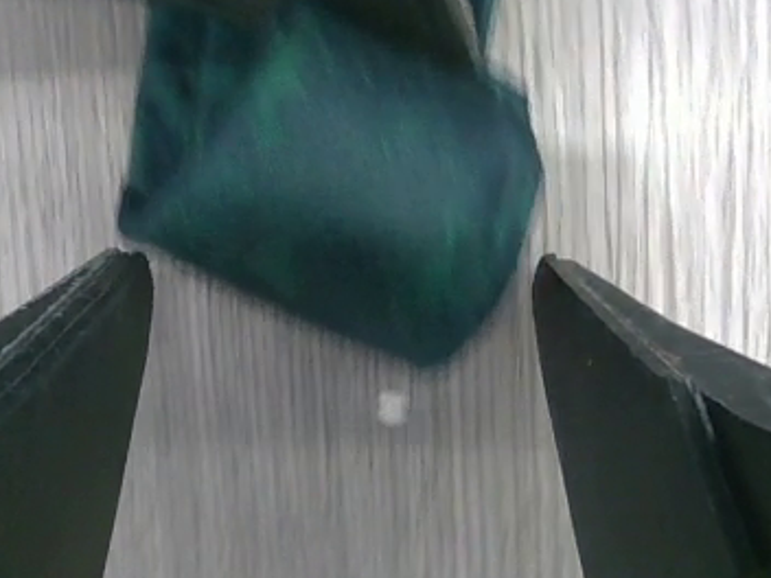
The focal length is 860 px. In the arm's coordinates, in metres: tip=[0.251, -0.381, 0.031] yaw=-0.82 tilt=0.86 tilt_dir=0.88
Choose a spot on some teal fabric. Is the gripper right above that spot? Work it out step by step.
Teal fabric: pixel (342, 176)
Spot straight below the gripper: (342, 274)
Gap right in the picture ≈ 0.005 m
Gap up in the picture ≈ 0.017 m
Picture right, in the arm's axes = (cos(yaw), sin(yaw)) = (cos(-0.82), sin(-0.82)) = (0.682, -0.731)
Picture up, in the arm's axes = (-sin(yaw), cos(yaw)) = (0.731, 0.682)
Move = gap right × picture right + gap up × picture up = 0.005 × (0.682, -0.731) + 0.017 × (0.731, 0.682) = (0.016, 0.008) m
Target = tip + move = (0.251, -0.381) + (0.016, 0.008) = (0.267, -0.373) m
Distance to move = √(0.016² + 0.008²) = 0.018 m
Lined up (within 0.02 m)? 0.018 < 0.02, so yes
